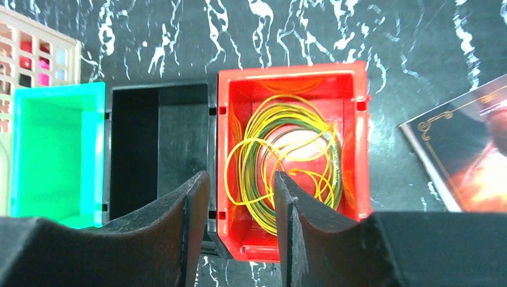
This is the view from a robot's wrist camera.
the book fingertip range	213mm.
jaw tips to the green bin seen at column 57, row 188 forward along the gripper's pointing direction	85mm.
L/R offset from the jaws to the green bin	236mm left.
